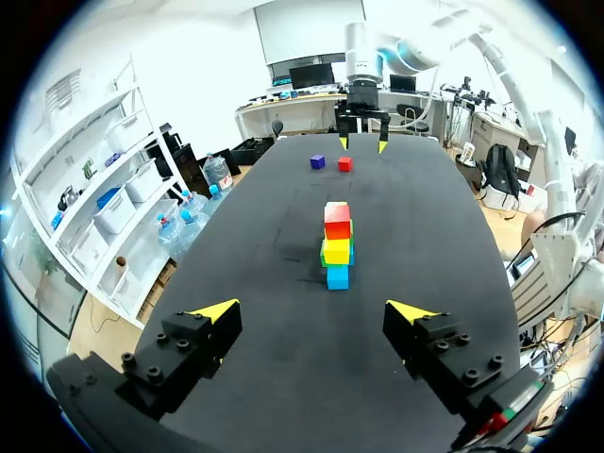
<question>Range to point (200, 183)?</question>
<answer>roughly 175.9 cm</answer>
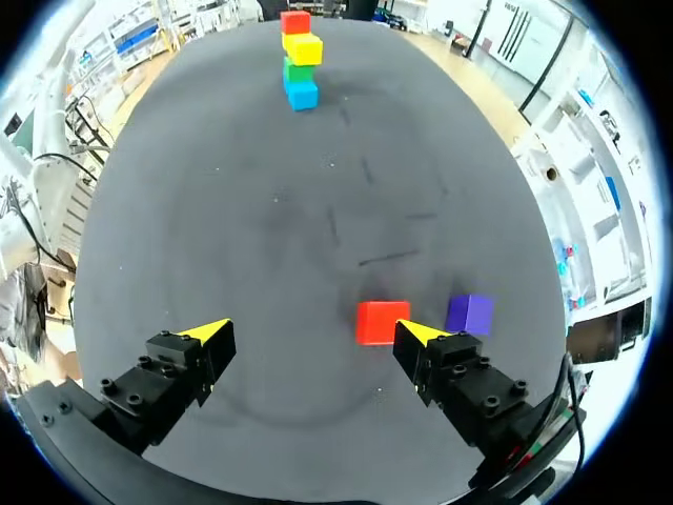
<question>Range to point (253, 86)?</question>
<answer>roughly 26.0 cm</answer>
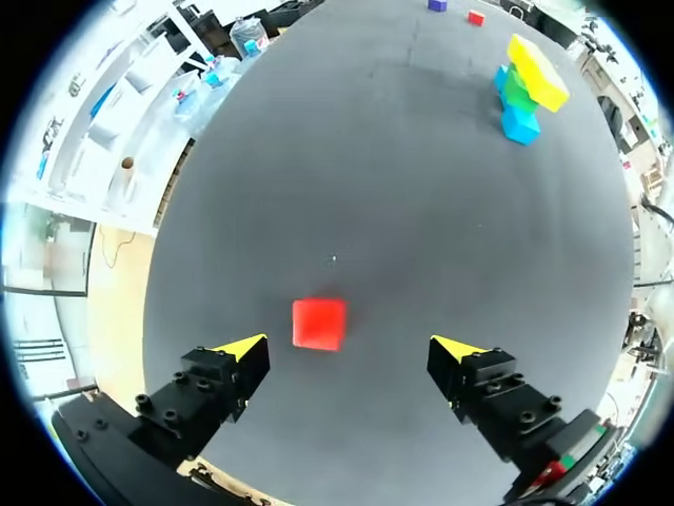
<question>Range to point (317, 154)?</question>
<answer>roughly 17.7 cm</answer>
